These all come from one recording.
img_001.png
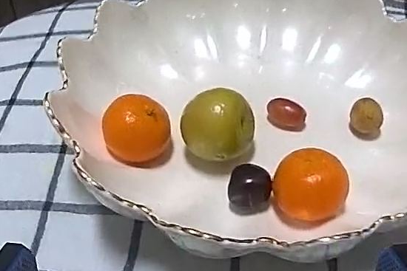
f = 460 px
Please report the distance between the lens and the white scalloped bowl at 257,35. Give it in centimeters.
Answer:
39.5 centimeters
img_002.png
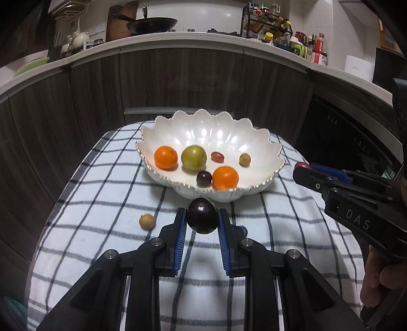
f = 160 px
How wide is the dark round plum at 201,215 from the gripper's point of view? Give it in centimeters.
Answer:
2.8 centimeters
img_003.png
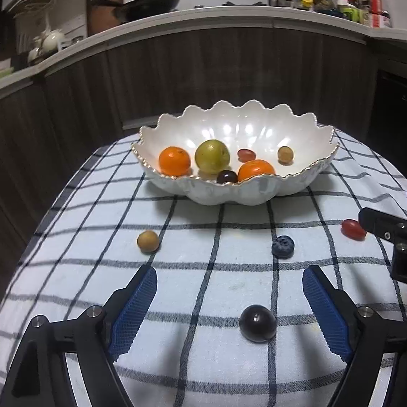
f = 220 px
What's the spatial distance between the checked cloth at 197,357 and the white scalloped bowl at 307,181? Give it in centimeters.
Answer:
19.9 centimeters
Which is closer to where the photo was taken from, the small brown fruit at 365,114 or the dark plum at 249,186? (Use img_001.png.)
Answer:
the dark plum
